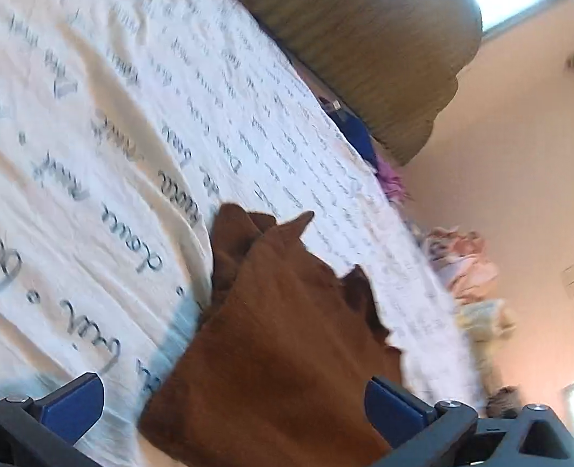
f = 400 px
If I'm looking through this camera, how far away is pixel column 544, row 223 in centimeters?
Answer:
213
How far does the camera sit from pixel column 473, row 109 in centimeters?
Answer:
236
Can you tell how far pixel column 381, row 125 is from the camera in centimeters?
Answer:
205
For this image, determine the depth of pixel column 464, row 106. (Unit: centimeters)
Answer:
229
Does pixel column 361, row 215 or pixel column 372, row 315 sit farther from the camera?
Answer:
pixel column 361, row 215
Camera-to-pixel column 478, row 48 range in centimeters?
Answer:
167
Judging from the image, how far is pixel column 544, row 223 from pixel column 464, row 106 in centimeters?
Answer:
87
